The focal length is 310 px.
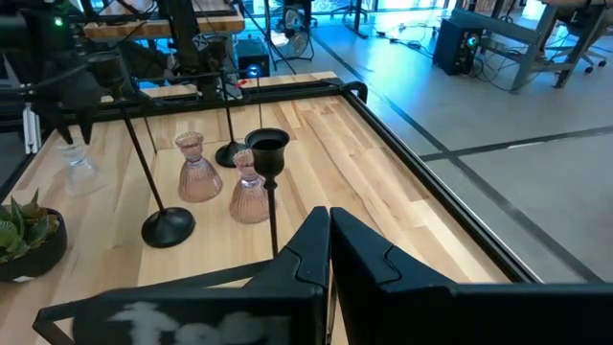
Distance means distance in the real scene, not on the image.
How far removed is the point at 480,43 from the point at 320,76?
3.41 meters

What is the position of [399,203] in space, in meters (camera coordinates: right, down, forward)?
(0.169, 0.053, 0.537)

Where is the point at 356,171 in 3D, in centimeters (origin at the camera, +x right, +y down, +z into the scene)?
(10.8, -0.4, 61.1)

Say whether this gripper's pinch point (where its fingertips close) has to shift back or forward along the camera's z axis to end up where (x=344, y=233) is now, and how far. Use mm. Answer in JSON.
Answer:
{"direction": "back", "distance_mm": 23}

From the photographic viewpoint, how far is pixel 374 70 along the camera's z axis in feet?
12.37

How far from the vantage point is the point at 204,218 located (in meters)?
0.45

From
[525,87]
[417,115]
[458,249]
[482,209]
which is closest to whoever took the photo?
[458,249]

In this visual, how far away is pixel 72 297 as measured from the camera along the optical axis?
393mm

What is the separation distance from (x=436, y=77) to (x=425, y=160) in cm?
177.6

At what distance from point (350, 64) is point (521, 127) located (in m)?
2.03

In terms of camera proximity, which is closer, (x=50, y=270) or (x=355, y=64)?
(x=50, y=270)

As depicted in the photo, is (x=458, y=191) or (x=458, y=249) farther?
(x=458, y=191)

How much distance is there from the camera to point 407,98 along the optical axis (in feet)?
10.41

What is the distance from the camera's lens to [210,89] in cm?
79.6

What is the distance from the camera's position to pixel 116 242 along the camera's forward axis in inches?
18.16

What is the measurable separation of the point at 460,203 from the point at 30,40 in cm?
68.0

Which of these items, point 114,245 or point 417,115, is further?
point 417,115

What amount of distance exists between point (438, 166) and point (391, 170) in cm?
182.9

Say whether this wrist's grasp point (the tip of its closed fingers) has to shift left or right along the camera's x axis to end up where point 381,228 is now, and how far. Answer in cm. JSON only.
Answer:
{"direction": "right", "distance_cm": 11.6}

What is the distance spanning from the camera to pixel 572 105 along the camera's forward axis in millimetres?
3036

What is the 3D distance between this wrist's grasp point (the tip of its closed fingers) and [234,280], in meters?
0.13

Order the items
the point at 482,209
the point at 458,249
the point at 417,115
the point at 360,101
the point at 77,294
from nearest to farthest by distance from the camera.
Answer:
the point at 77,294 → the point at 458,249 → the point at 360,101 → the point at 482,209 → the point at 417,115

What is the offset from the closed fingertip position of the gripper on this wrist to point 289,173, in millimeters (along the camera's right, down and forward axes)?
(-32, -17, 494)

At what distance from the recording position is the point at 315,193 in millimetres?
559

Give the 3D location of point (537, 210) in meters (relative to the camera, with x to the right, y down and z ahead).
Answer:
(1.461, 0.231, 1.916)

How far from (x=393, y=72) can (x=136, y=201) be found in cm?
370.6

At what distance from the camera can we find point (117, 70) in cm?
29.0
